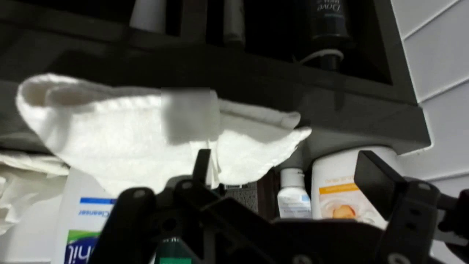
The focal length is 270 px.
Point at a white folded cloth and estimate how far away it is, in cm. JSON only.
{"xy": [124, 136], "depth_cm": 16.4}
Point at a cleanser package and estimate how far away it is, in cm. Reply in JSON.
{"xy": [86, 219], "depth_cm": 26.8}
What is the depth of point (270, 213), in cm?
30.8
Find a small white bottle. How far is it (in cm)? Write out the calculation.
Position in the image: (293, 198)
Endpoints: (277, 195), (306, 192)
Span in the image = sqrt((306 - 277)^2 + (195 - 192)^2) = 29 px
True span: about 3.4 cm
Depth = focal length * true span / span in the image = 270 * 3.4 / 29 = 31.7 cm
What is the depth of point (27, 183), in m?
0.280
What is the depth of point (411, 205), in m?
0.095
